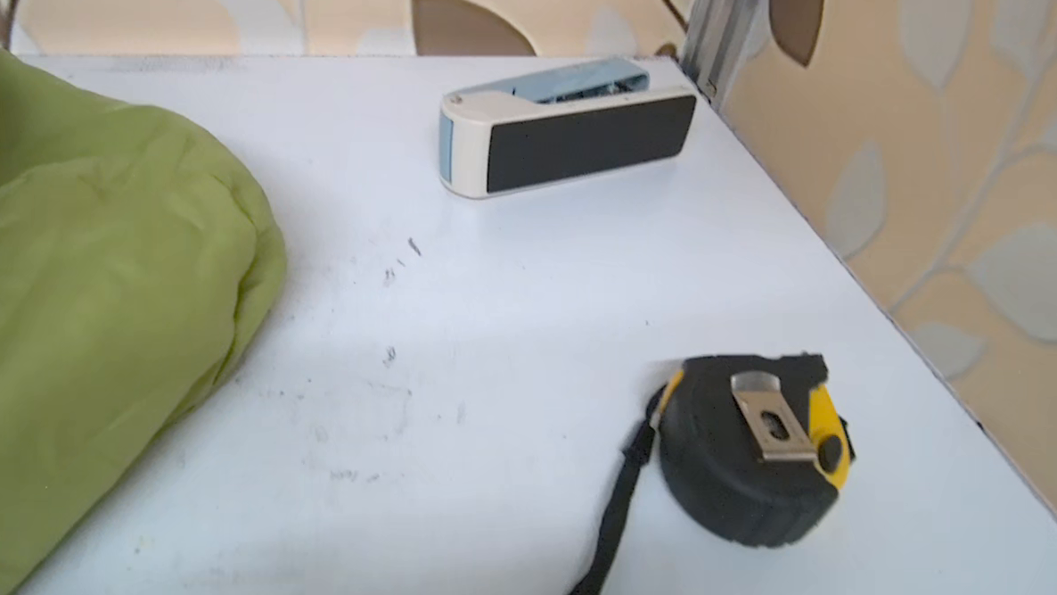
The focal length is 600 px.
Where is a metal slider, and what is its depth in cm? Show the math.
Pixel: (782, 439)
Edge pixels: (750, 371), (792, 460)
Size in pixels = √((792 - 750)² + (460 - 371)²) = 98 px
Real size ≈ 3.4 cm
Depth = focal length · real size / size in pixels = 600 · 3.4 / 98 = 20.8 cm
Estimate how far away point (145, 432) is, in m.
0.186
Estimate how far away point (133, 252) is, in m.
0.187
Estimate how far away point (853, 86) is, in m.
0.358
